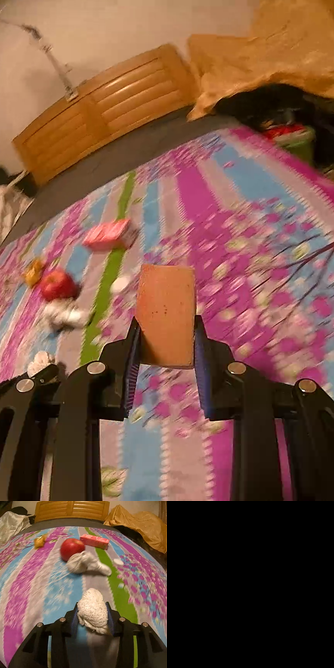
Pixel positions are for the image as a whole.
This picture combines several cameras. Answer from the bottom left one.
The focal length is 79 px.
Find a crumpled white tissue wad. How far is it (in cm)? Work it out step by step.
Pixel: (92, 607)
Endpoints: (78, 611), (107, 611)
Size in pixels = 107 - 78 = 29 px
Actual size ≈ 3.7 cm
Distance = focal length * actual size / size in pixels = 79 * 3.7 / 29 = 10.1 cm
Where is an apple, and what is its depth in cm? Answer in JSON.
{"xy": [72, 549], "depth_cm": 19.2}
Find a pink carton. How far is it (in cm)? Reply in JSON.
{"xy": [94, 541], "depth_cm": 30.8}
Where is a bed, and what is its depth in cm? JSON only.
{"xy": [28, 580], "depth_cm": 14.7}
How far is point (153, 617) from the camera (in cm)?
14.2
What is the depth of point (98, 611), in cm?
9.3
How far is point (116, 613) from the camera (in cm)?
8.8
